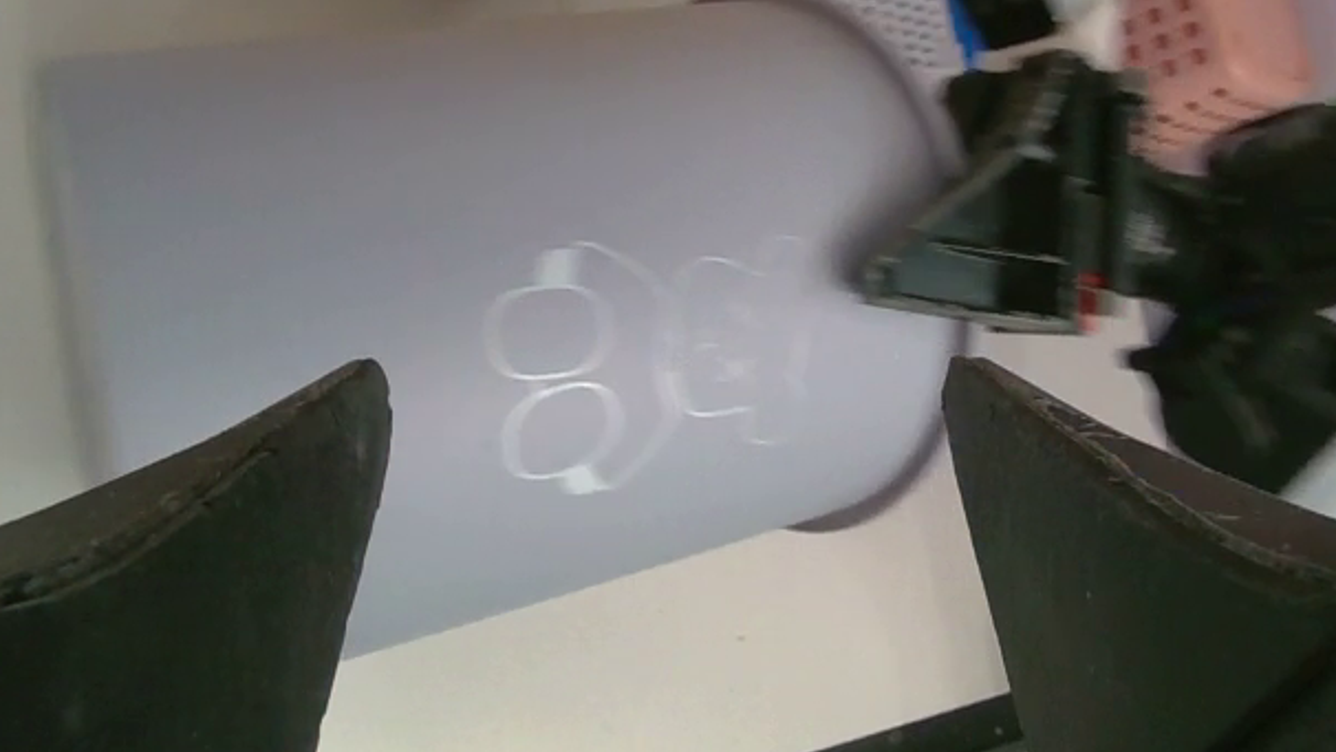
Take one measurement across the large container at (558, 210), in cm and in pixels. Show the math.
Real size ≈ 17.5 cm
Edge pixels: (485, 26), (547, 596)
Size in pixels = √((547 - 485)² + (596 - 26)²) = 573 px
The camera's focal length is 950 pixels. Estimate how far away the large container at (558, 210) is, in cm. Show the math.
Distance from the camera = focal length · real size / size in pixels = 950 · 17.5 / 573 = 29.0 cm
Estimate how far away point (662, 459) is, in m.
0.283
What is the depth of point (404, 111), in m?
0.261
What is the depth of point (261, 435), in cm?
10.7
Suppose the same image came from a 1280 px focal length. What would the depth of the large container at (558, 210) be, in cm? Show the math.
Distance from the camera = focal length · real size / size in pixels = 1280 · 17.5 / 573 = 39.1 cm
